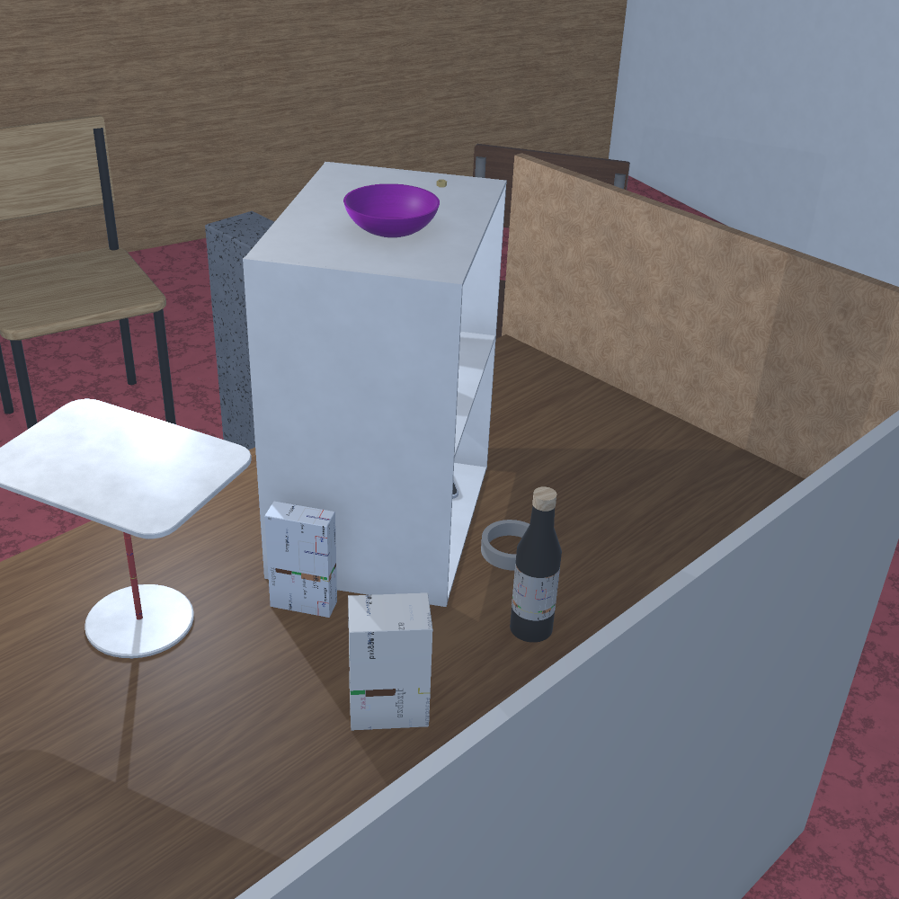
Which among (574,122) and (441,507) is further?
(574,122)

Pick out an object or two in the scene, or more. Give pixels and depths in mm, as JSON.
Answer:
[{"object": "box", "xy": [389, 661], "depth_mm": 1358}, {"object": "bowl", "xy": [391, 207], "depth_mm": 1499}]

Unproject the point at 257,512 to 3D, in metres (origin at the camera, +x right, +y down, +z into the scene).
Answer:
(-0.302, 0.100, 1.785)

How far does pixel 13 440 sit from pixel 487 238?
723mm

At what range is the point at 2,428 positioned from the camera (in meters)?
3.37

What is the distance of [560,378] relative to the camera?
2175mm

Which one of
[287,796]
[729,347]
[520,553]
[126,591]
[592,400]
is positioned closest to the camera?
[287,796]

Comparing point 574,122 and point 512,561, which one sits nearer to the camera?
point 512,561

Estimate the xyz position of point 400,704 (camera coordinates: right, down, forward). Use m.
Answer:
(-0.060, 0.314, 1.400)

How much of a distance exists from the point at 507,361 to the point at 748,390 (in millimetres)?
494

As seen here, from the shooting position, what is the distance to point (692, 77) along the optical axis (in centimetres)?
485.5

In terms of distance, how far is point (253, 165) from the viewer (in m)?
4.54

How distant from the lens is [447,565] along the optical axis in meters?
1.57

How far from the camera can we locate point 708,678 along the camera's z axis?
148.3 centimetres

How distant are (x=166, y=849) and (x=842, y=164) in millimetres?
3841

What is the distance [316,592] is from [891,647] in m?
1.72

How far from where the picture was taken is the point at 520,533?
1.75m

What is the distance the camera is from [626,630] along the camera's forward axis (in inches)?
48.37
